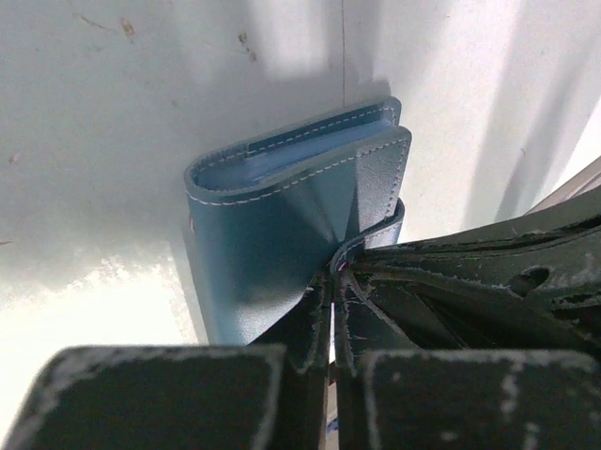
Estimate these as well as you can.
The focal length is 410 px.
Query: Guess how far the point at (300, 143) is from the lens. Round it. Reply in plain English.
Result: 12 cm.
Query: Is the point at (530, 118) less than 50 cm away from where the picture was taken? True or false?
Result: true
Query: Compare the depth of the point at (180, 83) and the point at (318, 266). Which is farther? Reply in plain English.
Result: Probably the point at (318, 266).
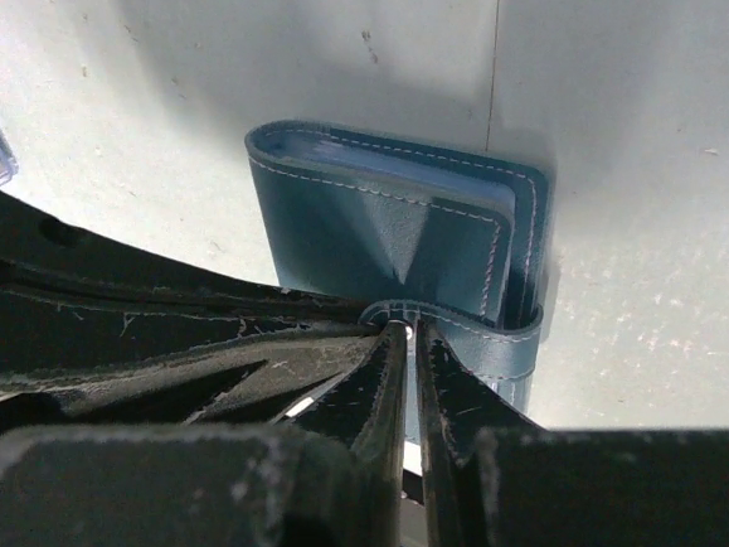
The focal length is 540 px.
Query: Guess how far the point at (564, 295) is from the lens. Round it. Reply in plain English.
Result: 14 cm.
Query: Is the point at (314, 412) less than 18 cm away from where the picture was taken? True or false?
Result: true
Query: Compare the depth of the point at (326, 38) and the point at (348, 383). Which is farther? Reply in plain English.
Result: Probably the point at (326, 38).
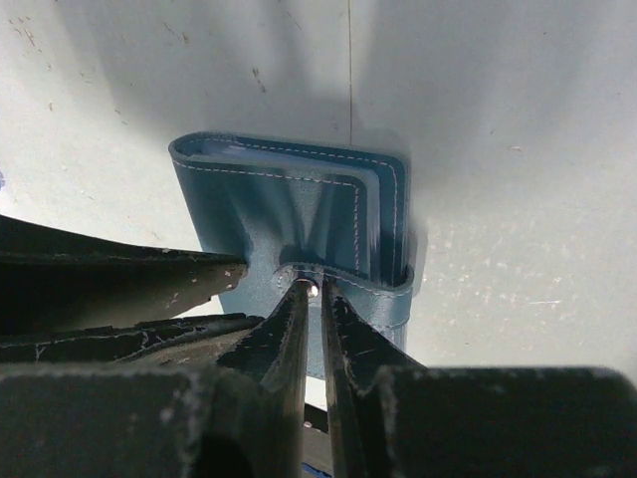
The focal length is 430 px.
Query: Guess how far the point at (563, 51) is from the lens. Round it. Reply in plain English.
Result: 9 cm.
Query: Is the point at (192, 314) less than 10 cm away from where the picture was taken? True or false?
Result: false
